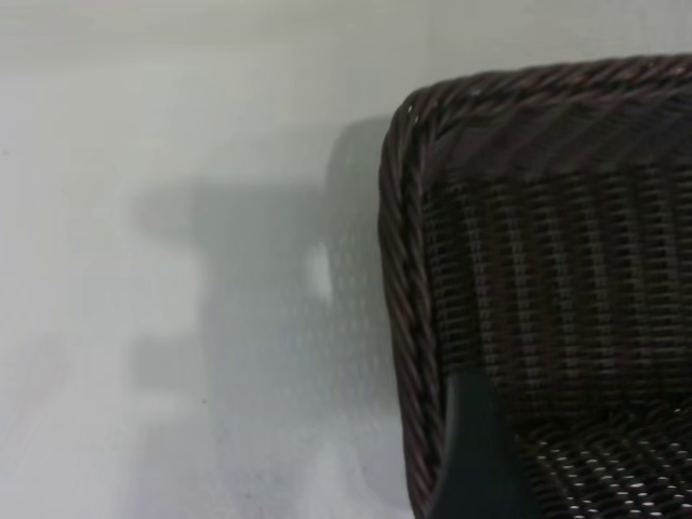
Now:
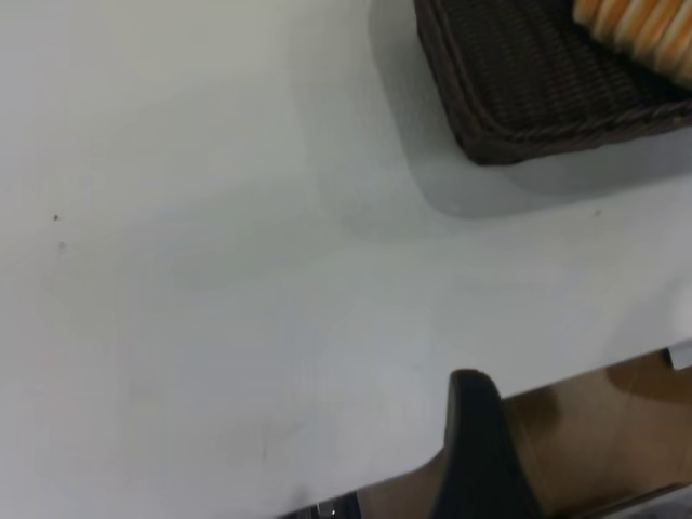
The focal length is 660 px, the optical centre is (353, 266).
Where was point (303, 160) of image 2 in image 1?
[183, 419]
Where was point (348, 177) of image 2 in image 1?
[249, 455]
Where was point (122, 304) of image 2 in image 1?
out of view
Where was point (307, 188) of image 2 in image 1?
[183, 470]
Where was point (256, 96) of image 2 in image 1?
[125, 295]
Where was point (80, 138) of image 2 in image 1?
out of view
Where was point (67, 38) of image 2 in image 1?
out of view
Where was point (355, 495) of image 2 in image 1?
out of view
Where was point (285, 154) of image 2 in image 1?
[158, 406]
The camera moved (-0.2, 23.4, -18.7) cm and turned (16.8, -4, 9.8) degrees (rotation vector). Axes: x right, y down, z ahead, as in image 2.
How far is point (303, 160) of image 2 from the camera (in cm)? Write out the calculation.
Same point in image 1: (183, 419)
Lens distortion: small
Without the rotation = (183, 419) rotated by (-16.8, 4, -9.8) degrees = (262, 667)
Disparity in y = 667 - 160 = 507 px
Pixels from centre = 667 - 266 = 401 px
Depth = (focal length · move down - pixels from centre · move ahead) / disparity = (660 · 23.4 - 401 · (-18.7)) / 507 = (15444 - (-7498.7)) / 507 = 22942.7 / 507 = 45.3 cm
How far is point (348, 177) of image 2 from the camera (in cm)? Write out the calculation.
Same point in image 1: (249, 455)
Lens distortion: small
Without the rotation = (249, 455) rotated by (-16.8, 4, -9.8) degrees = (341, 702)
Disparity in y = 702 - 177 = 525 px
Pixels from centre = 702 - 266 = 436 px
Depth = (focal length · move down - pixels from centre · move ahead) / disparity = (660 · 23.4 - 436 · (-18.7)) / 525 = (15444 - (-8153.2)) / 525 = 23597.2 / 525 = 44.9 cm
